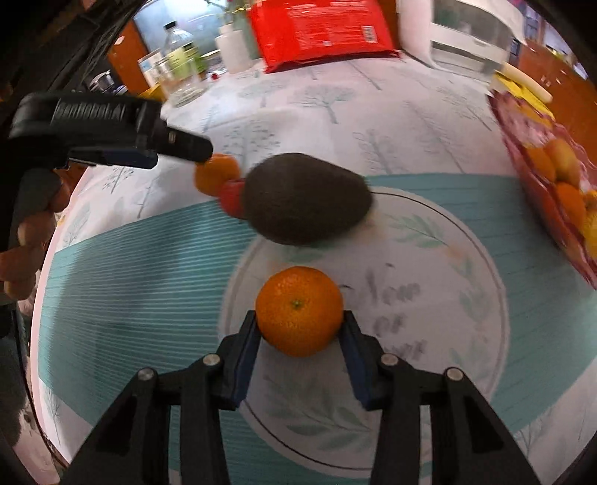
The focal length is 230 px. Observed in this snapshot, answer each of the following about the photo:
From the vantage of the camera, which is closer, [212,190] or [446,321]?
[446,321]

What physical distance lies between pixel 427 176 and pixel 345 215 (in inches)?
4.23

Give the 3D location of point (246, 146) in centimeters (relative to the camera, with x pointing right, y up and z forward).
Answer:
(-5.7, 11.9, 22.0)

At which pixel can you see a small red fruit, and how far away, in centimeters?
(230,197), 14.9 centimeters

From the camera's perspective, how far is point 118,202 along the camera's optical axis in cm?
22.9

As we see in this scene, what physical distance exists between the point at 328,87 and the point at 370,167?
0.191 m

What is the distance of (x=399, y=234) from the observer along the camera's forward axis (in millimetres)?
151

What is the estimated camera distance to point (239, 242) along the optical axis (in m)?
0.167

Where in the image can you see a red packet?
(320,29)

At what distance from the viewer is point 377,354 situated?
3.15 inches

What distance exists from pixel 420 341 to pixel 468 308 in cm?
4.3

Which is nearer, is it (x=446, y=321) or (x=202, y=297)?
(x=446, y=321)

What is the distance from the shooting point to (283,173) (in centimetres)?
11.8

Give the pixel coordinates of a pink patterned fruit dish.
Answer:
(522, 149)

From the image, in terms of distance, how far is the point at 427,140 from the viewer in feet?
0.627

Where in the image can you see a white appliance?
(466, 40)

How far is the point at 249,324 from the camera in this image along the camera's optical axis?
102 millimetres

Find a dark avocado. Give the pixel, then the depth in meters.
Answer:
[306,197], 0.117 meters

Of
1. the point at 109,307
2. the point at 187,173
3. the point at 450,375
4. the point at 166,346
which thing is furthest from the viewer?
the point at 187,173

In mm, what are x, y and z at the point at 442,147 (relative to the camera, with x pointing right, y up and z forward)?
(150, 115, 184)

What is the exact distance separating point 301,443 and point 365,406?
74 millimetres

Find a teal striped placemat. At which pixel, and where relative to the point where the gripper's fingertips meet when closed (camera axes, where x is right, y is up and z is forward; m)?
(141,269), offset (-0.146, 0.025, 0.044)

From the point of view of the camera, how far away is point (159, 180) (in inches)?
8.88
